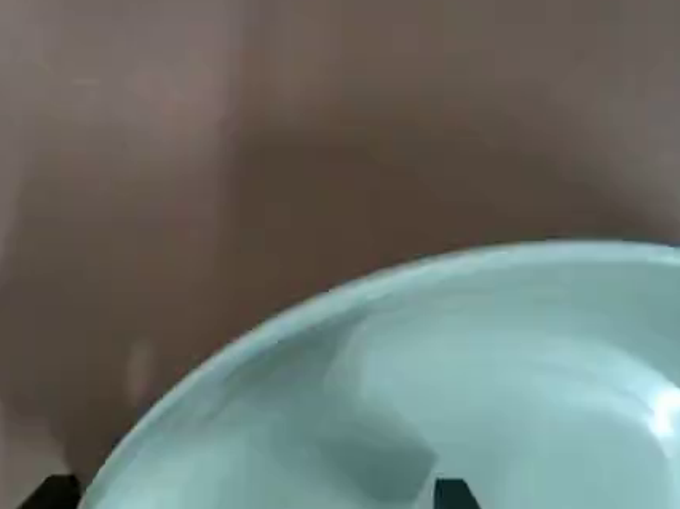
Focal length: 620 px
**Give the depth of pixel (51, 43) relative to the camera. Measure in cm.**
Looks like 10.9 centimeters.

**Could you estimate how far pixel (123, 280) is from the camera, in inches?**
Pixel (123, 280) sits about 5.0 inches away.

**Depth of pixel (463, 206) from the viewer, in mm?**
About 130 millimeters.

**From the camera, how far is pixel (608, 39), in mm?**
The camera is 122 millimeters from pixel (608, 39).

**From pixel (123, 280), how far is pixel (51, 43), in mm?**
Somewhere around 47 millimeters.

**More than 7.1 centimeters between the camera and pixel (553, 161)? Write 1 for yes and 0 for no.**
1

